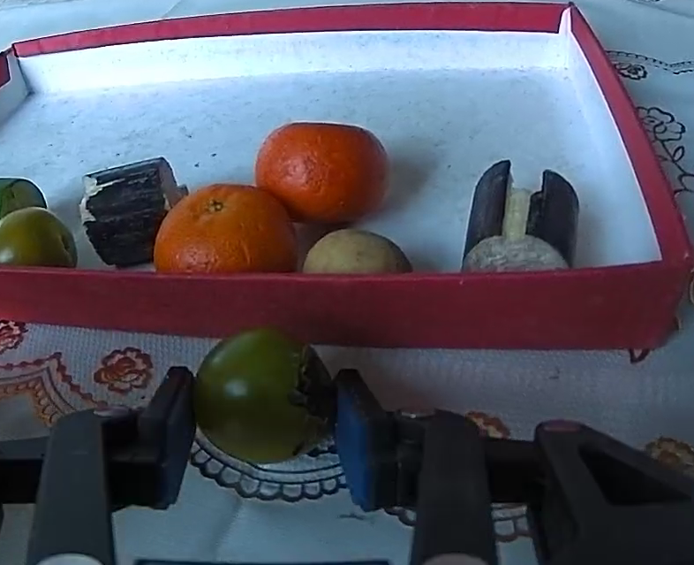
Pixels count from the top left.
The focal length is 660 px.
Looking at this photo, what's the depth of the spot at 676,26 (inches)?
Roughly 14.0 inches.
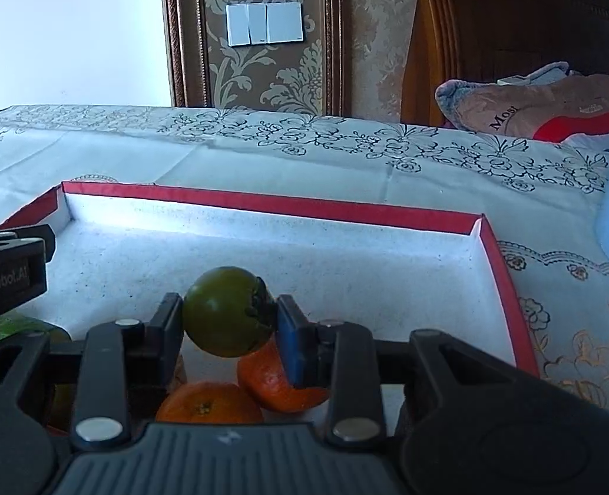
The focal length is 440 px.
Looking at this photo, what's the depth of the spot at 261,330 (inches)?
Roughly 5.3 inches.
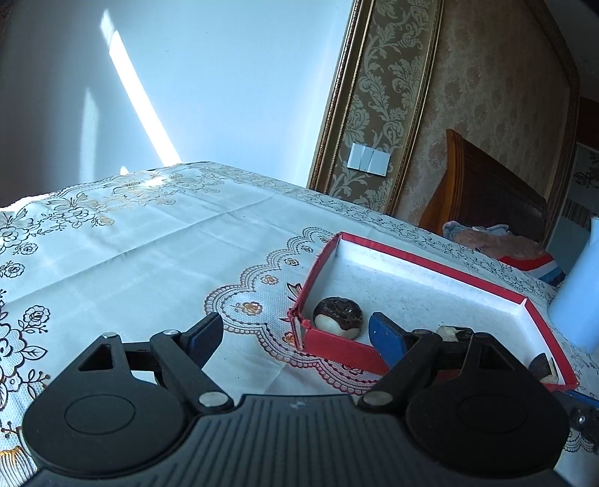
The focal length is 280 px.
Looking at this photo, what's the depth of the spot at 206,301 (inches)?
Roughly 9.2 inches.
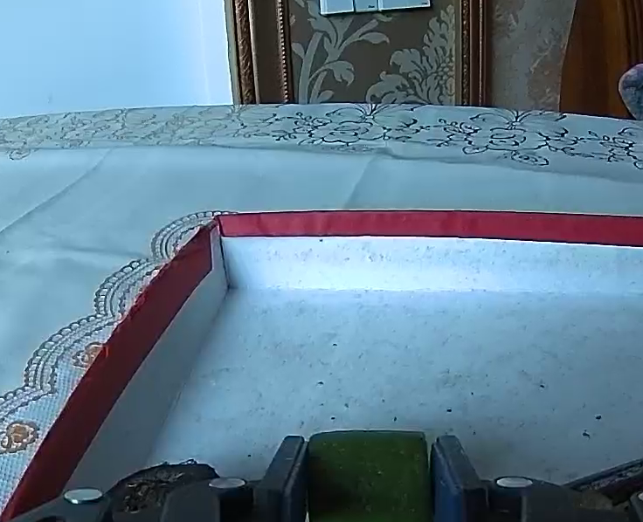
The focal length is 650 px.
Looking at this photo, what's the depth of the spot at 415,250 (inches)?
Roughly 10.5 inches.
